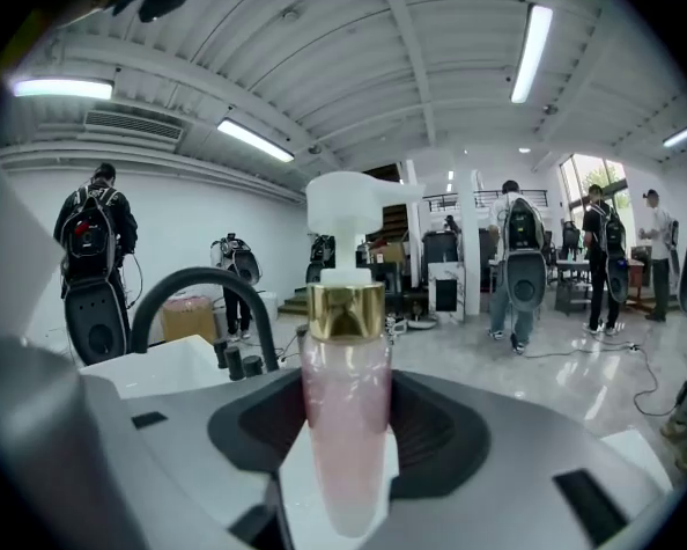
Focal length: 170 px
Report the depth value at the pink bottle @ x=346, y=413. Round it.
About 6cm.

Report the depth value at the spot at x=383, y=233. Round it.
About 478cm.

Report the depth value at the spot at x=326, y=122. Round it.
About 207cm.

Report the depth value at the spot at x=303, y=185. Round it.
About 404cm.

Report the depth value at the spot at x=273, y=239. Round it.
About 380cm.

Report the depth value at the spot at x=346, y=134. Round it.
About 239cm.

